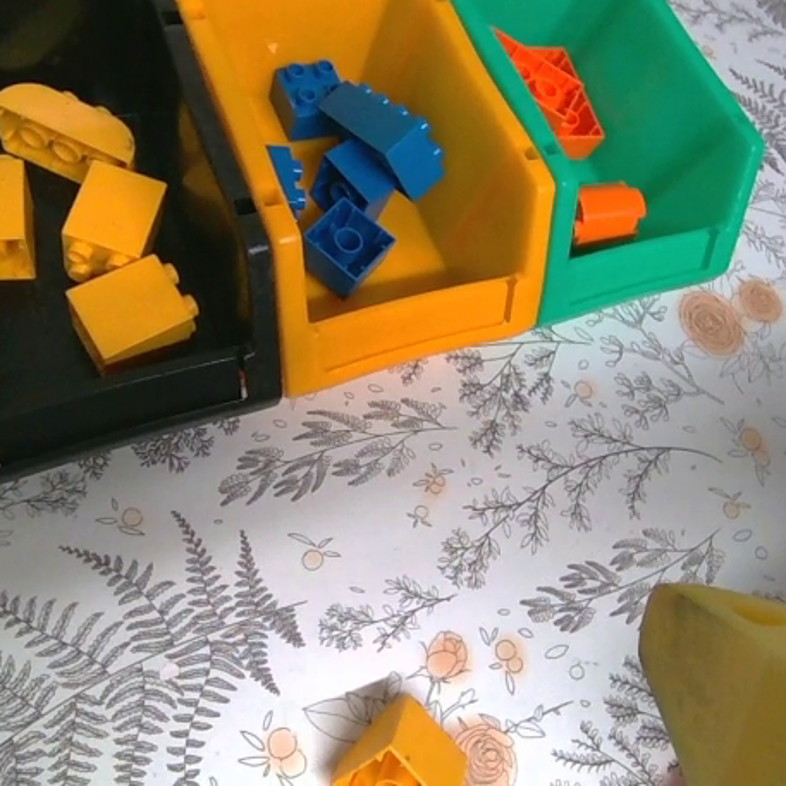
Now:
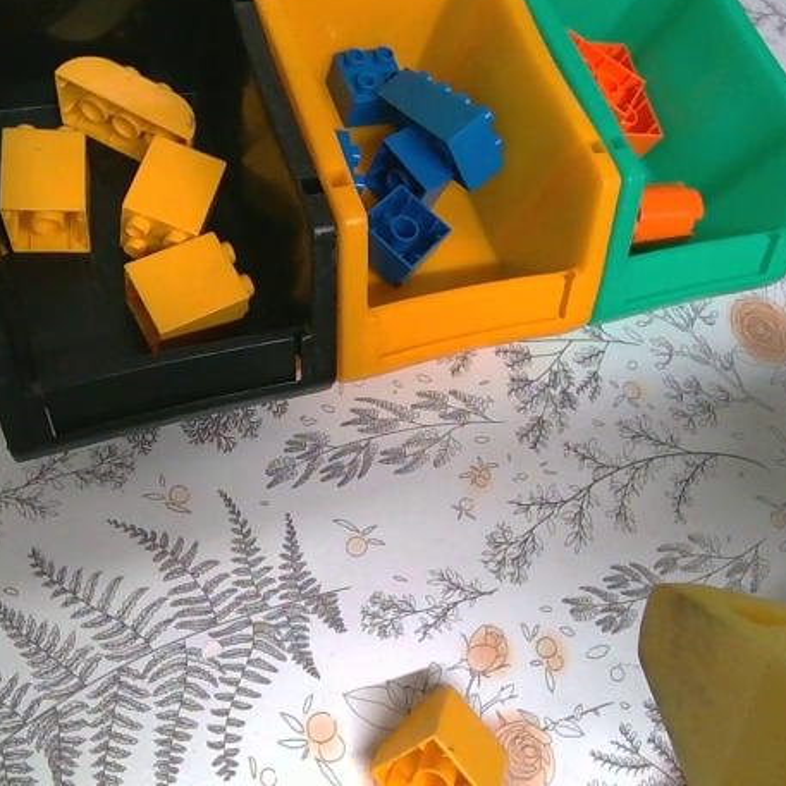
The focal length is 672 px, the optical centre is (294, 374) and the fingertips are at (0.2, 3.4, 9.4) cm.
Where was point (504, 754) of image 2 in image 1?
[465, 759]
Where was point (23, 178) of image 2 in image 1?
out of view
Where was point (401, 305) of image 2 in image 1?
[344, 318]
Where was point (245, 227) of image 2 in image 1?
[189, 247]
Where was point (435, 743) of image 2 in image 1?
[391, 754]
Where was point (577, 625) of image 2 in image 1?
[535, 626]
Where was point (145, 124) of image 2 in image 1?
[85, 149]
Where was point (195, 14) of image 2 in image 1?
[129, 37]
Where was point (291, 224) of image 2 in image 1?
[229, 244]
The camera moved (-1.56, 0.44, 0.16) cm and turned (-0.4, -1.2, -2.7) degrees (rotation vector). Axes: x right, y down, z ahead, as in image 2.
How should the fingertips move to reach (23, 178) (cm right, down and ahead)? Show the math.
Match in image 1: out of view, so can't triangulate
Depth by eye ≈ 25.6 cm
Right of the camera = (x - centre x) × depth / focal length = (23 - 294) × 25.6 / 672 = -10.3 cm
Down from the camera = (y - centre y) × depth / focal length = (178 - 374) × 25.6 / 672 = -7.5 cm
Offset = (right, down, depth) - fingertips = (-10.3, -7.5, 25.6) - (0.2, 3.4, 9.4) = (-10.5, -10.9, 16.2) cm
Between the fingers? no
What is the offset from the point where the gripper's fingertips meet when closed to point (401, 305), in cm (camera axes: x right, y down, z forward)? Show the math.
Match in image 1: (344, 318)
Lens distortion: small
Corrected for the turn = (344, 318) rotated by (0.4, 1.2, 2.7) degrees = (361, 316)
Parallax in x = 361 - 401 = -40 px
Pixels from centre = 361 - 294 = 67 px
Depth = (focal length × move right - pixels from centre × move ahead) / parallax = (672 × (-1.56) - 67 × 0.16) / (-40) = (-1048.32 - 10.72) / (-40) = -1059.04 / (-40) = 26.5 cm
Right of the camera = (x - centre x) × depth / focal length = (401 - 294) × 26.5 / 672 = 4.2 cm
Down from the camera = (y - centre y) × depth / focal length = (305 - 374) × 26.5 / 672 = -2.7 cm
Offset = (right, down, depth) - fingertips = (4.2, -2.7, 26.5) - (0.2, 3.4, 9.4) = (4.0, -6.1, 17.1) cm
Between the fingers? no
